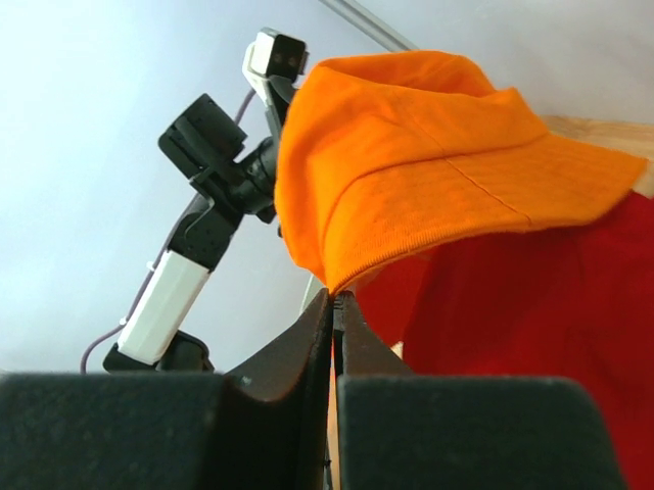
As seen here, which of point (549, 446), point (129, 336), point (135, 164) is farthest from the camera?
point (135, 164)

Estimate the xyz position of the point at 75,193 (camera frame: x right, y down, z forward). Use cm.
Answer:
(-49.0, -10.1, 88.4)

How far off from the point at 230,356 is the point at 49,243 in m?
0.442

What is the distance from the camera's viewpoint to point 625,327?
0.172 m

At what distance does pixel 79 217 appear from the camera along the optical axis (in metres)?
0.900

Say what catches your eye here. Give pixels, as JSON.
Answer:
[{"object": "brim", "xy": [416, 174]}]

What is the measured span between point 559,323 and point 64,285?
39.23 inches

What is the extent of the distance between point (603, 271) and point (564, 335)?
33mm

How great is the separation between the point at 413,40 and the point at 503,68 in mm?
219

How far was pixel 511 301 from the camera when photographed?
195mm

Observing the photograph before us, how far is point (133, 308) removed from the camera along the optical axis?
56.1cm

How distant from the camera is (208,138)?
1.414 feet

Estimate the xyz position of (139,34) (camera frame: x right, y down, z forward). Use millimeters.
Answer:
(-333, -377, 799)

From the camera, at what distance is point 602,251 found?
0.186m

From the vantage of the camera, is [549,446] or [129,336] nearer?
[549,446]

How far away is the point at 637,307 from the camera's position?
173mm

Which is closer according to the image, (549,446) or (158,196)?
(549,446)

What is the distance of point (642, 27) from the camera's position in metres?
0.338
